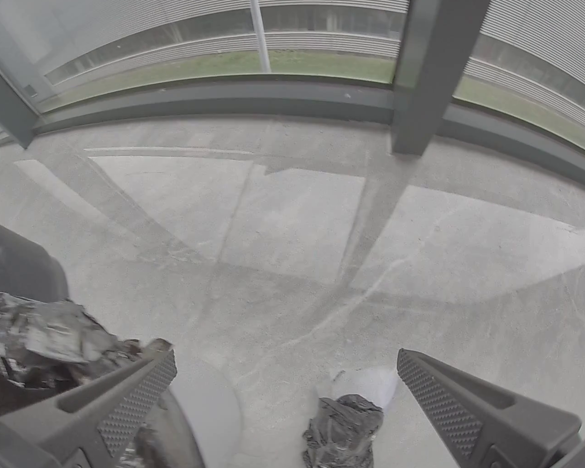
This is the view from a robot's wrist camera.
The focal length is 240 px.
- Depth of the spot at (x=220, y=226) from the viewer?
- 15.8 in
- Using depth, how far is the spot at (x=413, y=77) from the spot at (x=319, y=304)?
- 15.0 in
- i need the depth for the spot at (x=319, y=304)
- 13.2 in
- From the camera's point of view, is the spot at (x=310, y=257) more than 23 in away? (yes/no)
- no
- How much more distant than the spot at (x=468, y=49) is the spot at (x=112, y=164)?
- 11.7 in
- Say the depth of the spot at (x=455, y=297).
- 12.6 in
